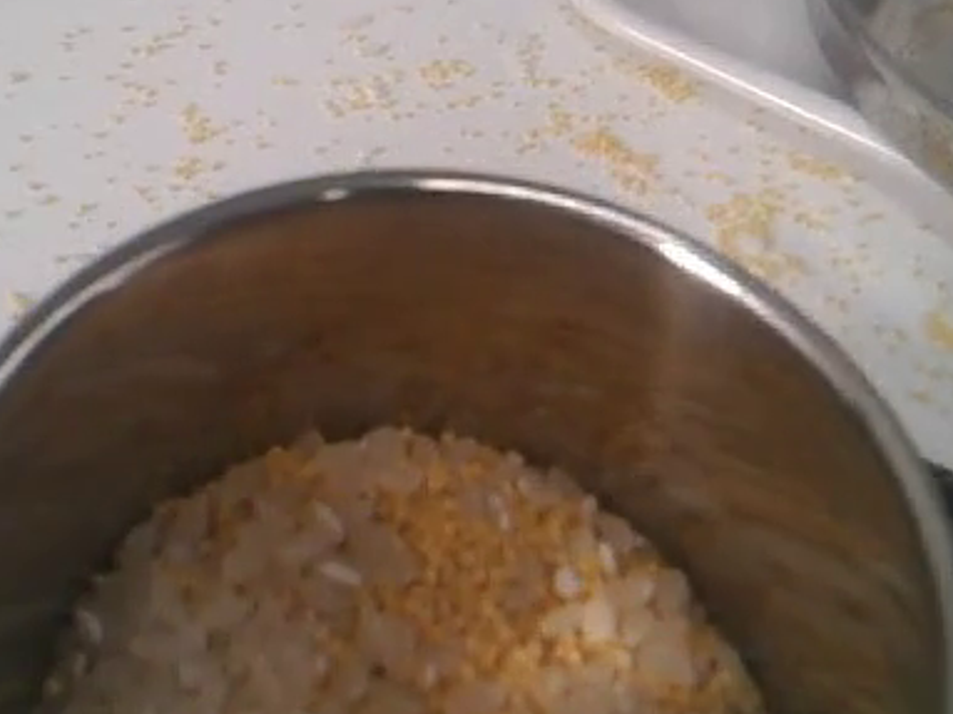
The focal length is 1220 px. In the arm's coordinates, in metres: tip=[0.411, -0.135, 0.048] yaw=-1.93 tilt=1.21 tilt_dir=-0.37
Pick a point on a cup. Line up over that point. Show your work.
Cup: at (426, 327)
Spot straight below the gripper: (387, 584)
Offset right in the image ≈ 0.003 m
Offset up in the image ≈ 0.020 m
Image right, in the arm's axes = (cos(yaw), sin(yaw)) = (cos(-1.93), sin(-1.93)) = (-0.352, -0.936)
Image up, in the arm's axes = (-sin(yaw), cos(yaw)) = (0.936, -0.352)
Move = offset right · image right + offset up · image up = 0.003 · (-0.352, -0.936) + 0.020 · (0.936, -0.352) = (0.018, -0.010) m
Goal = tip + move = (0.411, -0.135) + (0.018, -0.010) = (0.429, -0.145) m
Distance to move = √(0.018² + (-0.010)²) = 0.021 m
Lined up before moving (within 0.02 m)? 0.021 ≥ 0.02, so no
